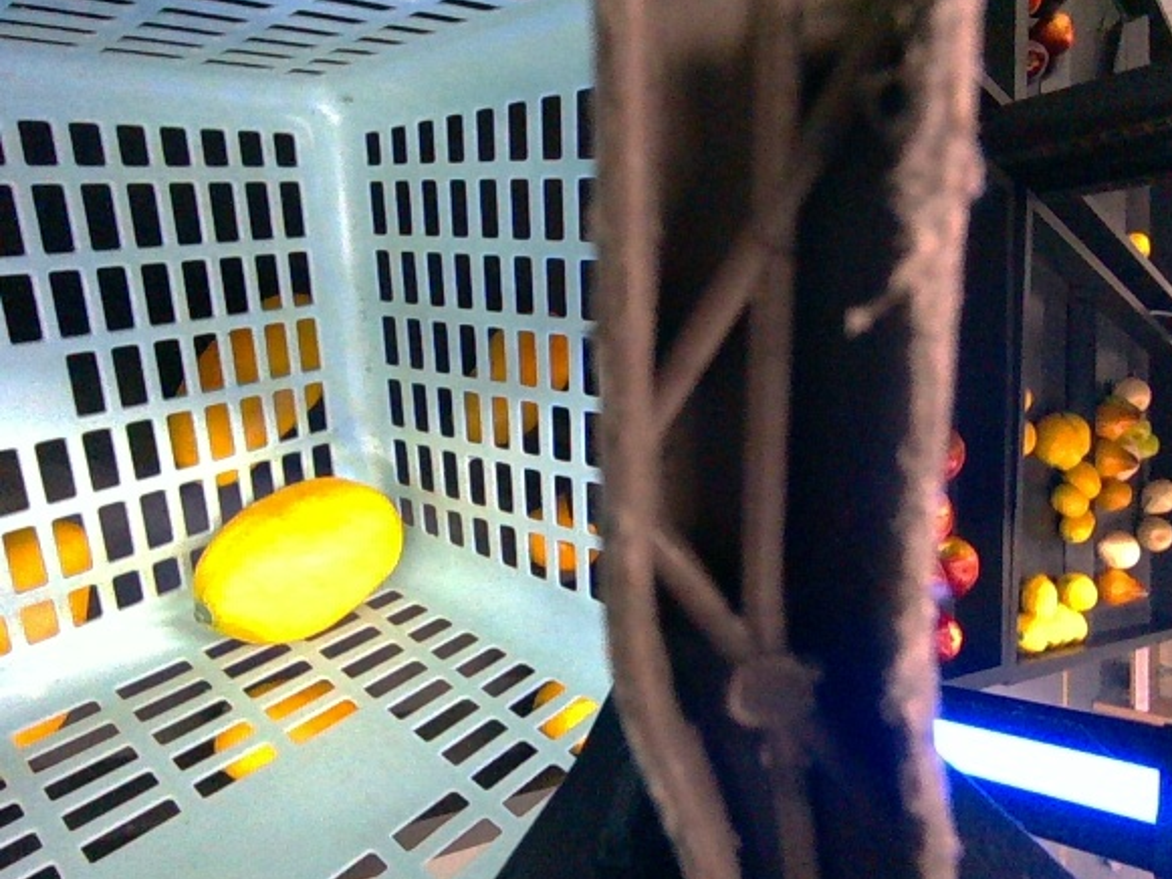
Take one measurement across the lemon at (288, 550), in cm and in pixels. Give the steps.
Actual size ≈ 5.7 cm
Opposite edges: (252, 502), (340, 620)
Size in the image = sqrt((340 - 252)^2 + (620 - 502)^2) = 147 px
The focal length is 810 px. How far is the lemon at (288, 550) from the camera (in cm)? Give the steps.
Distance = focal length * actual size / size in the image = 810 * 5.7 / 147 = 31.4 cm
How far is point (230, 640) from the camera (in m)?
0.313
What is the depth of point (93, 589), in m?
0.293
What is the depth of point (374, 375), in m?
0.352
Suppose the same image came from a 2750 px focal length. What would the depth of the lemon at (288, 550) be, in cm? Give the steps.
Distance = focal length * actual size / size in the image = 2750 * 5.7 / 147 = 106.6 cm
